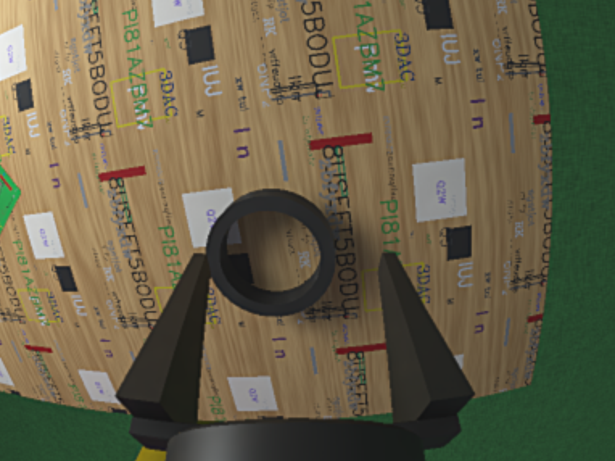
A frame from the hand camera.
Which one are the fingertips closer to: the spot at pixel (290, 20) or the roll of tape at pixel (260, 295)?
1: the roll of tape
2: the spot at pixel (290, 20)
1
Tell me the distance from the viewpoint to the spot at pixel (65, 121).
1: 30.5 centimeters
2: 6.4 centimeters
3: 14.0 centimeters
4: 66.3 centimeters
1
Is the spot at pixel (65, 121) to your left, gripper-wise?
1: Yes
2: No
1
